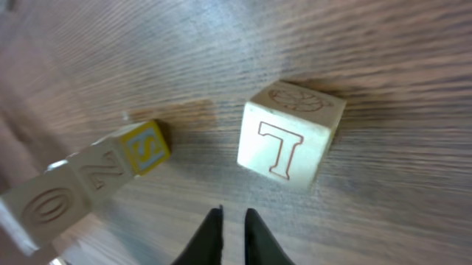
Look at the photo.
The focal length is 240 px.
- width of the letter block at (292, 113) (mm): 32
